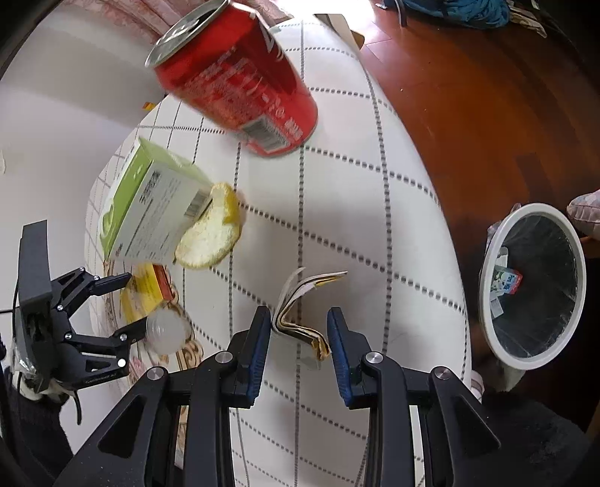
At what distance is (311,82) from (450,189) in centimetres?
49.7

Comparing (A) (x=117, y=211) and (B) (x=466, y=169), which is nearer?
(A) (x=117, y=211)

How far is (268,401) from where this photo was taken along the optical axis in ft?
0.514

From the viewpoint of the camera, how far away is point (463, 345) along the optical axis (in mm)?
110

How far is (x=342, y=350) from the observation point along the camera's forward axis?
84 millimetres

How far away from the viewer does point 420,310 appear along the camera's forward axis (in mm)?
121

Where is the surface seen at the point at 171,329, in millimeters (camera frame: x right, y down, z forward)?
(-110, 65, 173)

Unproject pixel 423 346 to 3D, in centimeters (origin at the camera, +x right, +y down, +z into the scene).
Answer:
(7.7, 5.6, 11.8)

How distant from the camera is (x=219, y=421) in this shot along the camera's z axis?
0.047m

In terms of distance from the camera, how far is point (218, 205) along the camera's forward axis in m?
0.166

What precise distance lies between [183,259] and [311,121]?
13.5 centimetres

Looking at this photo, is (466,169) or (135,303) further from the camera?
(466,169)

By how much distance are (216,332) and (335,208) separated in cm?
13.5

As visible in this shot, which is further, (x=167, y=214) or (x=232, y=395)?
(x=167, y=214)

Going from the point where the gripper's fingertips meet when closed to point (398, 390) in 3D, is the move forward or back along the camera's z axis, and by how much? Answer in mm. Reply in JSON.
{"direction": "back", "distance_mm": 73}

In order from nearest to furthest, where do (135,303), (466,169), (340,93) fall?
(340,93)
(135,303)
(466,169)

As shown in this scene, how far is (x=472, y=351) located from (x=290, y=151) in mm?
622

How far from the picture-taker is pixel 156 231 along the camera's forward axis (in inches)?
6.25

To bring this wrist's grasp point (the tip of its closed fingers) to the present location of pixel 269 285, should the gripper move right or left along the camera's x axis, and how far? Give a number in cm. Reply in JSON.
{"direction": "left", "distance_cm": 2.1}

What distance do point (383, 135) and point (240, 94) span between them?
95mm

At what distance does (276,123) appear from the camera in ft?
0.400

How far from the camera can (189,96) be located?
8.6cm

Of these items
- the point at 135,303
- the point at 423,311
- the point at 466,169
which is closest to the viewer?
the point at 423,311

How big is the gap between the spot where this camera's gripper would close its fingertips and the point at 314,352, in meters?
0.033

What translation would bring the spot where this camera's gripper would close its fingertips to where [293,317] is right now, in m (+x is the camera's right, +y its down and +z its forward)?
(-0.004, 0.005, 0.022)

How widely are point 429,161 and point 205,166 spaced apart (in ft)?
1.820

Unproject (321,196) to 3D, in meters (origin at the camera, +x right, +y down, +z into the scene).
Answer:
(0.015, -0.038, 0.148)
